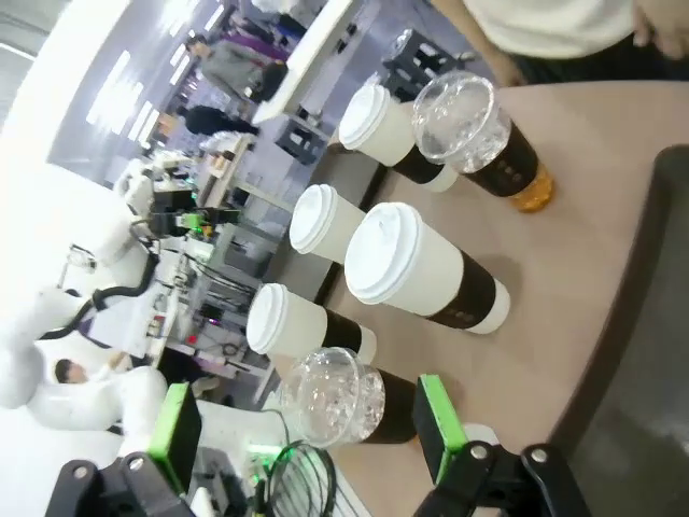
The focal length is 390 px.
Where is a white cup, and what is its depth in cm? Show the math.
Location: (326, 220)
Edges: (311, 252), (337, 193)
Size in pixels = √((337 - 311)² + (252 - 193)²) = 64 px
Actual size ≈ 7.6 cm
Depth = focal length · actual size / size in pixels = 390 · 7.6 / 64 = 46.3 cm
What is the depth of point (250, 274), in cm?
267.7
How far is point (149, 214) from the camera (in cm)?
63.4
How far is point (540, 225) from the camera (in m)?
0.379
